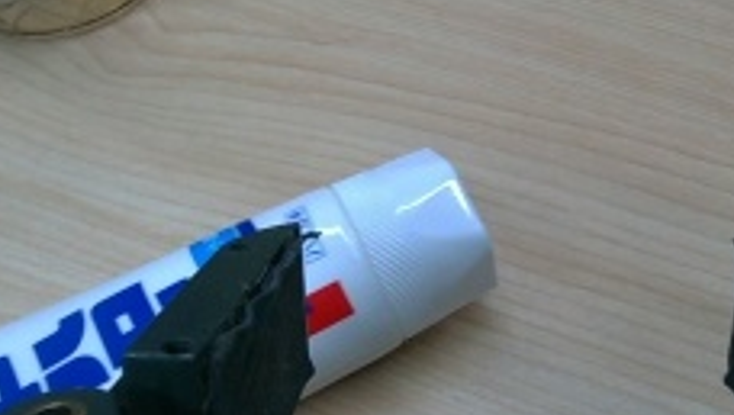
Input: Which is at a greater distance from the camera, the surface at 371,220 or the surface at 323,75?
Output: surface at 323,75
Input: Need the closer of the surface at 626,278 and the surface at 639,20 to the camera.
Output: surface at 626,278
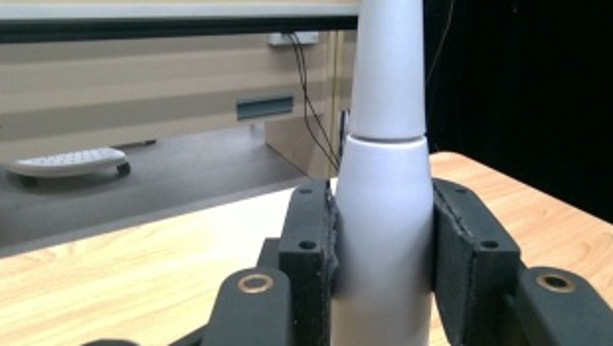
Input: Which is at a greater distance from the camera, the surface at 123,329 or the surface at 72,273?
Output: surface at 72,273
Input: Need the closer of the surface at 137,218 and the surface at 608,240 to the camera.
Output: surface at 608,240
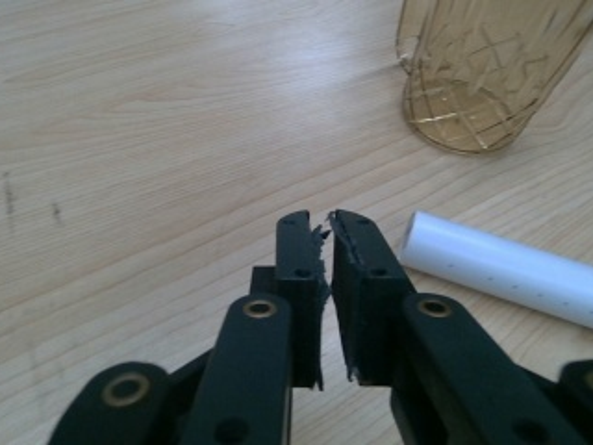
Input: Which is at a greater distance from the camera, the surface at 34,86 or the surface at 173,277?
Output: surface at 34,86
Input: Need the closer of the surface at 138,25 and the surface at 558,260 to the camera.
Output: surface at 558,260
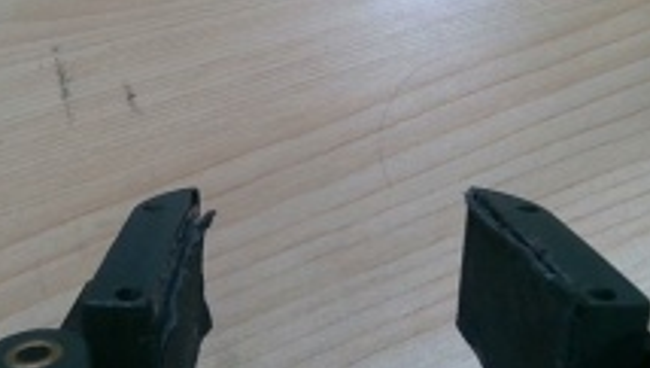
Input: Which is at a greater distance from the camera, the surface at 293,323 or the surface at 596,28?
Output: surface at 596,28
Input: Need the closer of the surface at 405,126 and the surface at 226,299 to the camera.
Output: surface at 226,299
